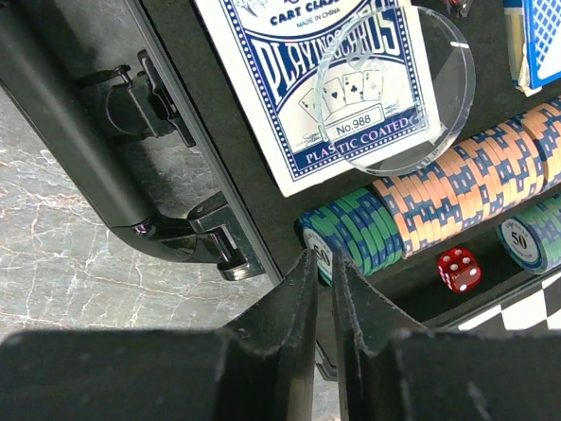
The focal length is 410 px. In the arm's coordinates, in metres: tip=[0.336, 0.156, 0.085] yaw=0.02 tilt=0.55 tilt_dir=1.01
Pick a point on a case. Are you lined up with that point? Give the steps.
Case: at (237, 233)
Spot straight below the gripper: (313, 238)
Gap right in the image ≈ -0.027 m
Gap up in the image ≈ 0.001 m
Image right, in the arm's axes = (cos(yaw), sin(yaw)) = (cos(0.02), sin(0.02)) = (1.000, 0.020)
Image up, in the arm's axes = (-sin(yaw), cos(yaw)) = (-0.020, 1.000)
Move = gap right × image right + gap up × image up = -0.027 × (1.000, 0.020) + 0.001 × (-0.020, 1.000) = (-0.027, 0.000) m
Goal = tip + move = (0.336, 0.156) + (-0.027, 0.000) = (0.309, 0.156) m
Distance to move = √((-0.027)² + 0.000²) = 0.027 m
Lined up (within 0.02 m)? 0.027 ≥ 0.02, so no
